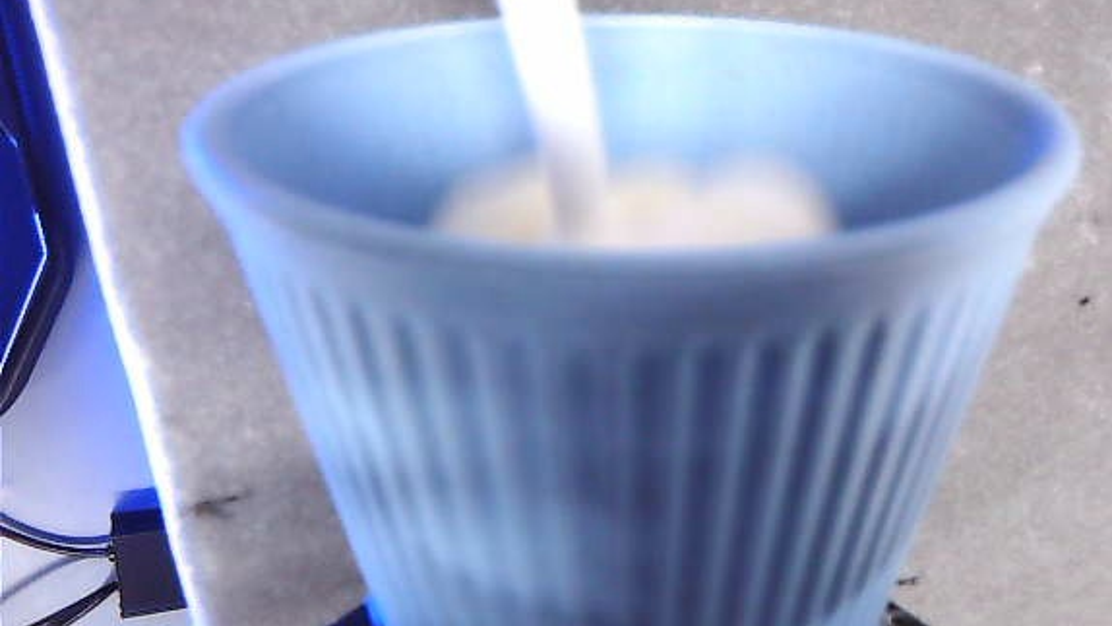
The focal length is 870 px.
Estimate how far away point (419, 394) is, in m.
0.062
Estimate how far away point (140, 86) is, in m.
0.140
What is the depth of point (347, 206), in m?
0.096
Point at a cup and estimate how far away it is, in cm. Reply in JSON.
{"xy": [630, 479], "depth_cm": 6.4}
